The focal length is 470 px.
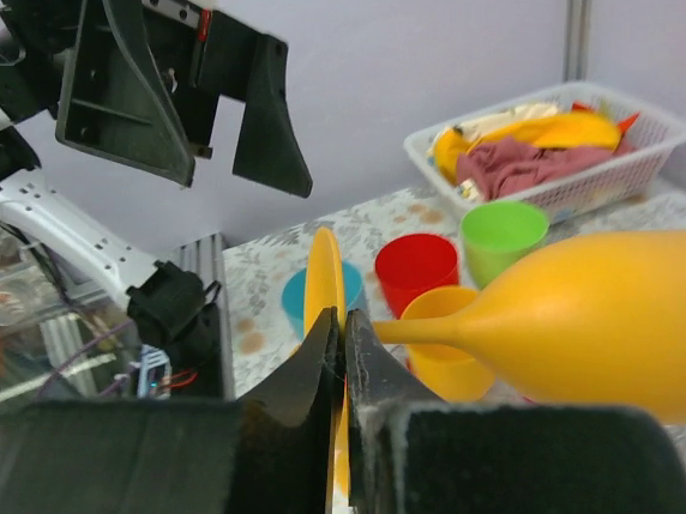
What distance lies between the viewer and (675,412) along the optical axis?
6.62 inches

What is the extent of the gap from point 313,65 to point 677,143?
536mm

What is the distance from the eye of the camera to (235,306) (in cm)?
72.0

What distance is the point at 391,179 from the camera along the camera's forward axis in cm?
91.7

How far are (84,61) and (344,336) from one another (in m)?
0.204

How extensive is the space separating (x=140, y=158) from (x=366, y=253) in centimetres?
53.6

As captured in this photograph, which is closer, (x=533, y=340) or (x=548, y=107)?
(x=533, y=340)

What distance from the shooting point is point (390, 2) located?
734 mm

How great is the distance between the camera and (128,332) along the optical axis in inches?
28.97

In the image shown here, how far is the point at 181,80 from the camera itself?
0.960ft

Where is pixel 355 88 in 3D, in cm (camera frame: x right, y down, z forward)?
(2.1, -28.8, 79.9)

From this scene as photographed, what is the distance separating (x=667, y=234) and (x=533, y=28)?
0.761m

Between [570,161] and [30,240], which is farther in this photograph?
[30,240]

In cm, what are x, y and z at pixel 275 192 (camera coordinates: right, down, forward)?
(-12.6, -12.0, 87.6)

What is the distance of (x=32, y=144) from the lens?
733mm

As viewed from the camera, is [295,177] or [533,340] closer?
[533,340]

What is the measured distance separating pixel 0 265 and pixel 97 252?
2.130ft

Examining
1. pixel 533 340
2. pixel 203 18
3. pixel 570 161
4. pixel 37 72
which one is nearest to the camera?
pixel 533 340

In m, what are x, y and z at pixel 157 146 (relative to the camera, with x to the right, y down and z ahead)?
(-0.089, -0.053, 0.225)

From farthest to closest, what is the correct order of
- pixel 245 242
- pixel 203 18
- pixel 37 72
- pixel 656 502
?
pixel 245 242, pixel 37 72, pixel 203 18, pixel 656 502

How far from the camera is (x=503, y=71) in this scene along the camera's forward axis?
2.765 ft

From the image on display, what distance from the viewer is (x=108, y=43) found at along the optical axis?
0.762ft

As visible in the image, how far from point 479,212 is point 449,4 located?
44.6 cm
